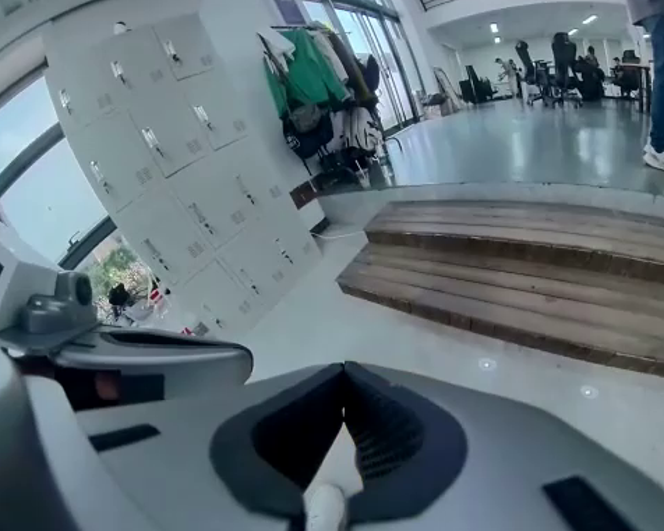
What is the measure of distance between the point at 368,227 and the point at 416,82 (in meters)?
4.971

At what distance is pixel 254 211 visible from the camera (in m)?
1.214

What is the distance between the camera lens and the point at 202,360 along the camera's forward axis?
0.338 feet

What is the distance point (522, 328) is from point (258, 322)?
1366mm

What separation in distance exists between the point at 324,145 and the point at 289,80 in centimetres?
63.7

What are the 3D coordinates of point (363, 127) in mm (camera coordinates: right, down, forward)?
(295, -1360, 1837)

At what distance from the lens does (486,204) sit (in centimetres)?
92.4

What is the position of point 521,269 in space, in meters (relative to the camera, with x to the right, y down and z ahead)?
(0.762, 0.018, 0.671)

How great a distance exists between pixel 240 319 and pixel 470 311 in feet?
4.031

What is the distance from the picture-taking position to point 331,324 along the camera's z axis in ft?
3.491

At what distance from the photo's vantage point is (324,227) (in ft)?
6.655

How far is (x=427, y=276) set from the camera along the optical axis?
886mm

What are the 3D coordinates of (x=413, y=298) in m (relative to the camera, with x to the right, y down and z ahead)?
(0.338, 0.140, 0.833)

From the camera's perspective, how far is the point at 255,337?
3.998ft

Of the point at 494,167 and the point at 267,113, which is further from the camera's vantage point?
the point at 267,113

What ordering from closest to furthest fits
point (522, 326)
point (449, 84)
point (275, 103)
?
point (522, 326)
point (275, 103)
point (449, 84)

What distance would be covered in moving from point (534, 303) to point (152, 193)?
5.505 ft

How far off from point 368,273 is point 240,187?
87.3cm

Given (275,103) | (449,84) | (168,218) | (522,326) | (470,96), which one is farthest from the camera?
(470,96)

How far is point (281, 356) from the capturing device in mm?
1030

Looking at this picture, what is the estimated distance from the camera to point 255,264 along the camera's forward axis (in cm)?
126.9

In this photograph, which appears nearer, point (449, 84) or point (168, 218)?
point (168, 218)

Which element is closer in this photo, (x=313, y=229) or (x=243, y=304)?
(x=243, y=304)
